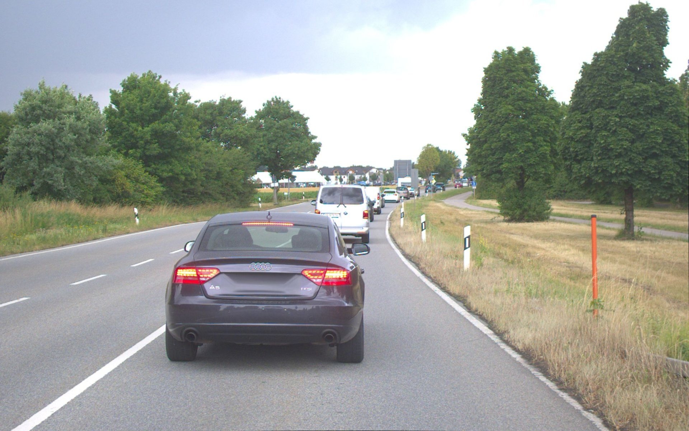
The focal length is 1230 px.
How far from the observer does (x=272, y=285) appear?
10.3 metres

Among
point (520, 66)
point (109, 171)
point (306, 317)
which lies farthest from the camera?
point (520, 66)

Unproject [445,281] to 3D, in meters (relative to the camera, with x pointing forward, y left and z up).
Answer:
(23.49, -1.97, -1.32)

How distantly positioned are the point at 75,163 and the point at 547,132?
2771 cm

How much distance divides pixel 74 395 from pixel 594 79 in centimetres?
4703

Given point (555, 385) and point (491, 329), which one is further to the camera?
point (491, 329)

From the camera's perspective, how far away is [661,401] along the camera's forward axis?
27.9 ft

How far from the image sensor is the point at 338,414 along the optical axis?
885 cm

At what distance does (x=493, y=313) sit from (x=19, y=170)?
157 feet

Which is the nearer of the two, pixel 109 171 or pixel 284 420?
pixel 284 420

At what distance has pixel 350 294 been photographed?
10.3 metres

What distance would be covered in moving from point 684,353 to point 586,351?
5.23 feet

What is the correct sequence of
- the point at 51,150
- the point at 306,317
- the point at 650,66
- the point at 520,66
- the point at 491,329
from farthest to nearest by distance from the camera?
the point at 520,66 > the point at 51,150 > the point at 650,66 > the point at 491,329 > the point at 306,317

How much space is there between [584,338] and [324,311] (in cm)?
303

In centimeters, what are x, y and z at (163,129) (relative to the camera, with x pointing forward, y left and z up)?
(7975, 1159, 523)

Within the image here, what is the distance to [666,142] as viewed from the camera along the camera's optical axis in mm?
51793

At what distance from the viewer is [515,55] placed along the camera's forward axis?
241ft

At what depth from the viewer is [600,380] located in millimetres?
9725

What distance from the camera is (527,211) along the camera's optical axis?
73.3 metres

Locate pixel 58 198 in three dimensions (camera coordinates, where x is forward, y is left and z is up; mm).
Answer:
(57417, 13240, 589)

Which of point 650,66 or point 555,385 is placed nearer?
point 555,385

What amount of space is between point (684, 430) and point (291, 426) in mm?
2609

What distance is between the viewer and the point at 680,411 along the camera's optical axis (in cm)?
823
